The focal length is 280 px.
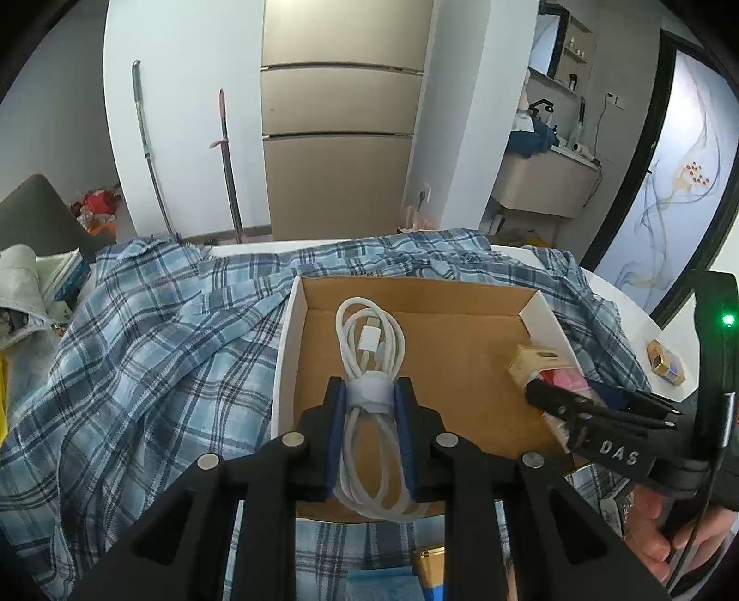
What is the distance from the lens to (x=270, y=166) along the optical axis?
2.754ft

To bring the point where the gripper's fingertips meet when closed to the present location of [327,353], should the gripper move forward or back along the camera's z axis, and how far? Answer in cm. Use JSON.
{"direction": "forward", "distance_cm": 9.8}

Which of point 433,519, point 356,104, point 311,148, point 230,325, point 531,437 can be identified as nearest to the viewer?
point 433,519

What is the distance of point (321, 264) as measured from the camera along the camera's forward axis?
29.4 centimetres

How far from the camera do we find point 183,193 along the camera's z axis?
47.75 inches

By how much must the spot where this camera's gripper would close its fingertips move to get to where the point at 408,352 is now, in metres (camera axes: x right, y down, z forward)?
(0.034, 0.000, 0.110)

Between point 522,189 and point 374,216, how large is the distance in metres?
0.796

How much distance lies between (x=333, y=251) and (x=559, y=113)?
2.047 metres

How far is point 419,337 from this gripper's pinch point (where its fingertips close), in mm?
130

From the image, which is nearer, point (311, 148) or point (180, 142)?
point (311, 148)

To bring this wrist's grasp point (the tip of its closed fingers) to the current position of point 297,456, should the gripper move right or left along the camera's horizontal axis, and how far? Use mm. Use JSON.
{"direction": "left", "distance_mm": 20}

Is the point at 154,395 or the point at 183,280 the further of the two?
the point at 183,280

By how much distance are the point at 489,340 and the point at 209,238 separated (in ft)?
5.585

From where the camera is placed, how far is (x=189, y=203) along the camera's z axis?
1276 mm

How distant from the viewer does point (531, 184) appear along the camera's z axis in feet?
3.835

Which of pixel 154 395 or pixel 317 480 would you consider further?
pixel 154 395

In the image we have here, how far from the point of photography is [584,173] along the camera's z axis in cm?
112.3

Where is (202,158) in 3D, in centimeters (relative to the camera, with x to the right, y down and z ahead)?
(-85.9, -78.6, 111.2)

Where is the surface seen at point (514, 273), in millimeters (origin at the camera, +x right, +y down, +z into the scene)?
(176, -46, 310)

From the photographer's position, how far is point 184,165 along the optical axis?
3.607ft

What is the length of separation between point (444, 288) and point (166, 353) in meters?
0.252

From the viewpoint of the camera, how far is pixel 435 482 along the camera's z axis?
6.5 cm

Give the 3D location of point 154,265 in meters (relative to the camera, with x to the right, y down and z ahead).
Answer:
(-0.244, -0.053, 0.250)

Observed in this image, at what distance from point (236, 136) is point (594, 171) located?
1.981 metres

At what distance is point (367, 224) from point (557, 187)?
1094 millimetres

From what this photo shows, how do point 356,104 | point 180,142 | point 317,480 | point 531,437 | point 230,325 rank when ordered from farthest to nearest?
point 180,142, point 356,104, point 230,325, point 531,437, point 317,480

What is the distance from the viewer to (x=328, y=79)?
2.153 ft
